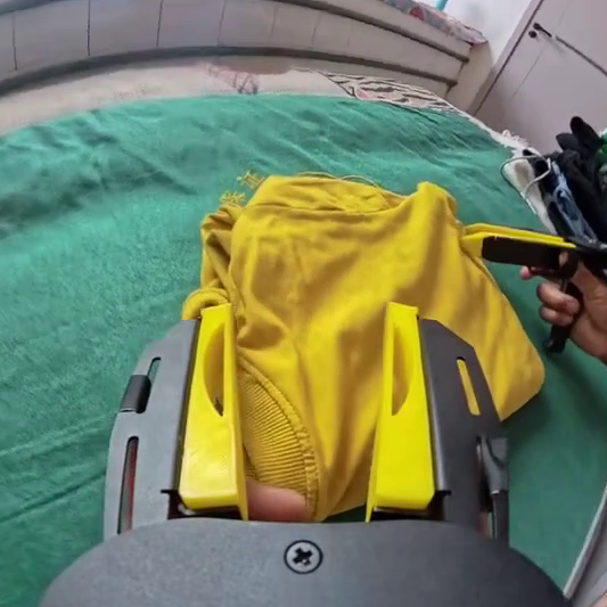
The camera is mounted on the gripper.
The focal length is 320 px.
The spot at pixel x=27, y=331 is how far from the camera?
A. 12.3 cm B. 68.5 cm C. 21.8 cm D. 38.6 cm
C
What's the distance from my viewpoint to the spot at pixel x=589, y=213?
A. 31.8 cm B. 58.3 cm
B
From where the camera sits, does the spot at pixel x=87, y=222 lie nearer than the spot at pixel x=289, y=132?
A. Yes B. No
A
